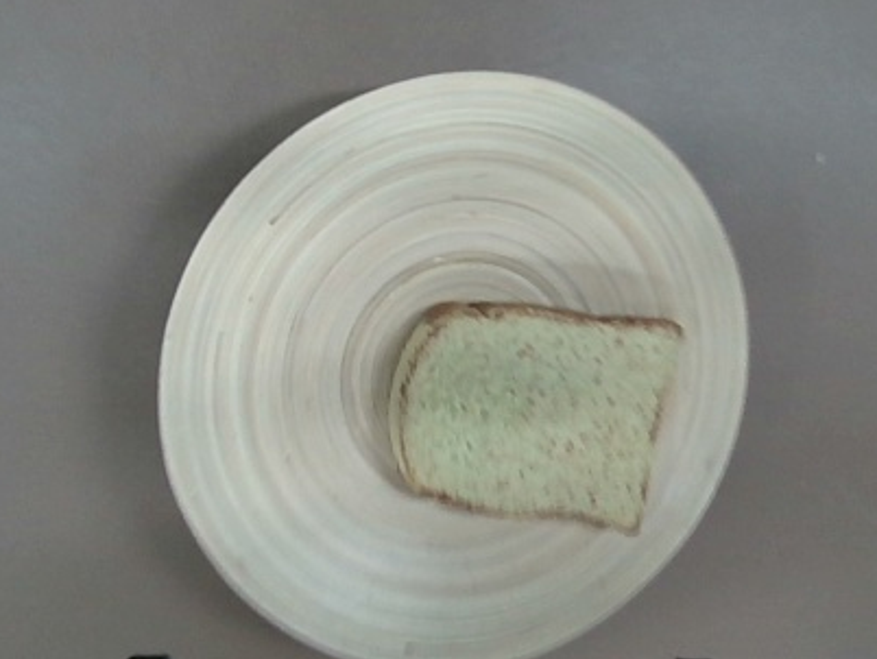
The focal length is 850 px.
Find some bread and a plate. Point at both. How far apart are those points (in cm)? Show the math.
Bread: pixel (524, 413), depth ≈ 43.9 cm
Plate: pixel (476, 184), depth ≈ 41.3 cm
Difference in the image plane ≈ 11.5 cm
Depth difference = 43.9 − 41.3 = 2.6 cm
Total distance = √(difference in the image plane² + depth difference²) = √(11.5² + 2.6²) = 11.8 cm
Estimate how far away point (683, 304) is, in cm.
45.3
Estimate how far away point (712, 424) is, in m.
0.466
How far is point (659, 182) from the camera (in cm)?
42.6
